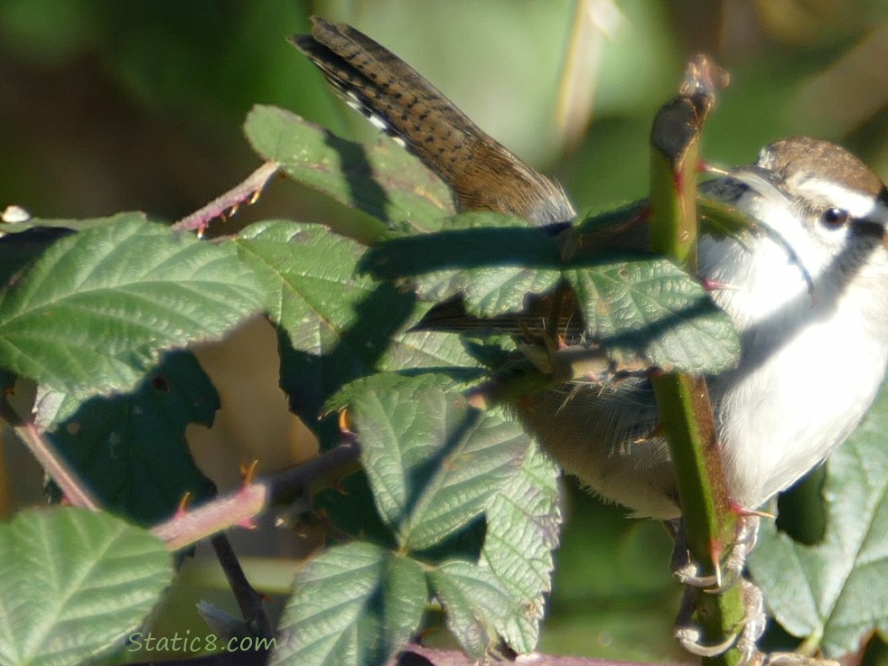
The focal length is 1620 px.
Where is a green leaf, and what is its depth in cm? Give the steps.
Pixel: (322, 311)
Opposite edges: (289, 221), (337, 437)
Span in the image = √((337 − 289)² + (437 − 221)²) = 221 px
True span ≈ 3.0 cm
Distance = focal length × true span ÷ span in the image = 1620 × 3.0 ÷ 221 = 22.0 cm
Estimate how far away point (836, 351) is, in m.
0.252
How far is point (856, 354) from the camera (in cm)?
25.6
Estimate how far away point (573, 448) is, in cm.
26.3
